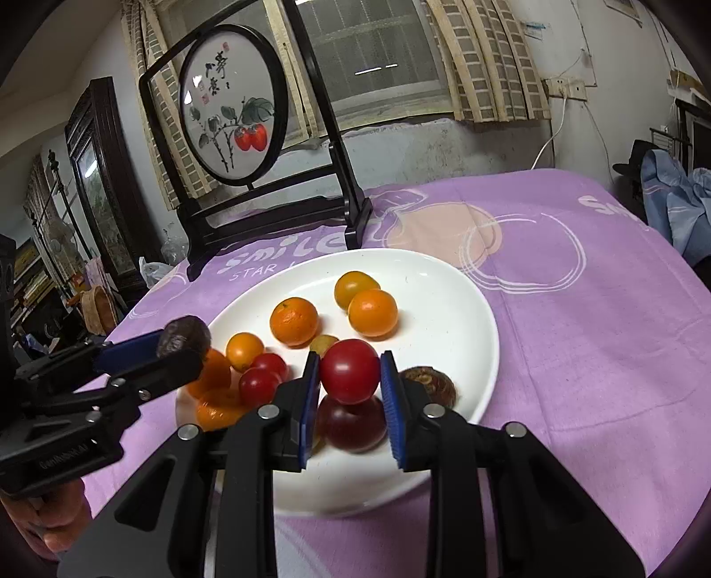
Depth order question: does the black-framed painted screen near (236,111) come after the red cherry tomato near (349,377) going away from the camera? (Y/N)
Y

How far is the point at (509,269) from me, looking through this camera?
23.1 cm

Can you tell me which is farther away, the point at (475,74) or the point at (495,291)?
the point at (475,74)

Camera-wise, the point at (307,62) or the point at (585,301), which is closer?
the point at (585,301)

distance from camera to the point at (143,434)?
18.5 cm

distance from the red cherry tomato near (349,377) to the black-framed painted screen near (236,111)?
41.9 cm

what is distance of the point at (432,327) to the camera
20.7 cm

